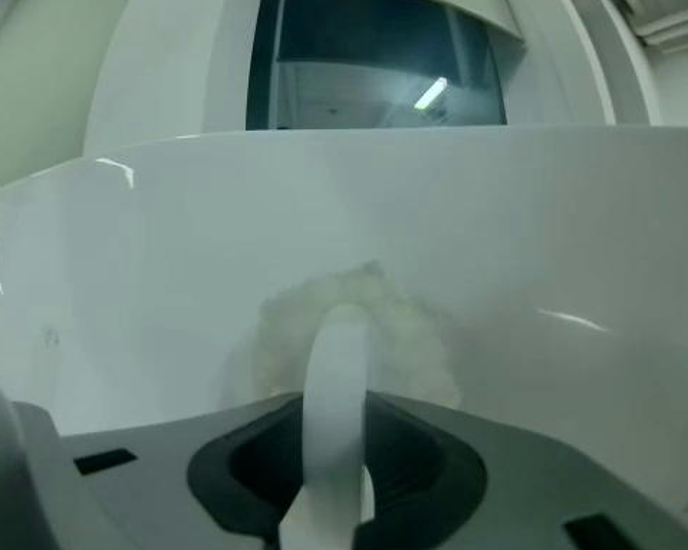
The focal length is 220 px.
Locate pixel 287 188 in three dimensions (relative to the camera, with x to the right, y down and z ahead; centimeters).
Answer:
(-4.5, -6.9, 16.4)

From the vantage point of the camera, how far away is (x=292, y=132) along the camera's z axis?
6.53 inches

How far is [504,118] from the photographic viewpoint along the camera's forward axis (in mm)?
587

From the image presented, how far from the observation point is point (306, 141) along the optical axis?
16.6cm

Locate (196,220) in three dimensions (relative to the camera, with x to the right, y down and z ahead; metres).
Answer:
(-0.128, -0.048, 0.165)

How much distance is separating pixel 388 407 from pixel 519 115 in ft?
3.167

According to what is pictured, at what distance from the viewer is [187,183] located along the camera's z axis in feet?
0.546

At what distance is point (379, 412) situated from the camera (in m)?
0.085

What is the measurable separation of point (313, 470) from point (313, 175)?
0.627 ft

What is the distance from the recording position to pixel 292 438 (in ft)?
0.269

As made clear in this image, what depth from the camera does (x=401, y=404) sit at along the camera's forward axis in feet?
0.281

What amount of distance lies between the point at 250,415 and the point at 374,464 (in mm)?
61

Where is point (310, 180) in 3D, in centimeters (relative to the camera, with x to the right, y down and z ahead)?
(-2.7, -7.6, 16.5)

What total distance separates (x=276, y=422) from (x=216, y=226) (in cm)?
15.5

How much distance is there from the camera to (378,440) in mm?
83

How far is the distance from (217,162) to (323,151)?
9.6 cm

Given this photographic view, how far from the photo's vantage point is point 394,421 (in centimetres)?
7.5
